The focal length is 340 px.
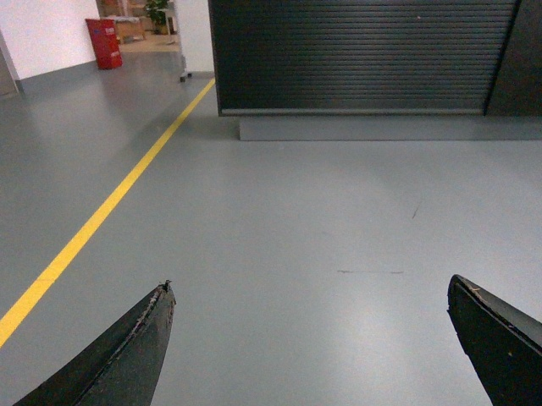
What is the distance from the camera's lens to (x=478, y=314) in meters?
0.083

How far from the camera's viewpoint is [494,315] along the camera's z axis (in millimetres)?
79

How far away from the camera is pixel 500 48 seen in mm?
1551

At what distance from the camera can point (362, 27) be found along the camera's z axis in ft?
4.972

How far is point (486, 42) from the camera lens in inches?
60.41

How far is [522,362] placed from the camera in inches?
2.84

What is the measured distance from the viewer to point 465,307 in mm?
89

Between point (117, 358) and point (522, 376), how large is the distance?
0.282 feet

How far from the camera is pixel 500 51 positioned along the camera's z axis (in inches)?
61.43

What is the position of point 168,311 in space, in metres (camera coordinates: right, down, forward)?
(-0.031, 0.028, 0.096)

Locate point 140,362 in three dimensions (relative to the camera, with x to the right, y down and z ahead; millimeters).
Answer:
(-33, 36, 80)

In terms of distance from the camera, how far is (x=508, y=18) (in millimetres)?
1490

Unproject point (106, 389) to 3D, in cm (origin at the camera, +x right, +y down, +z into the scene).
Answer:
(-3.5, 3.6, 6.8)
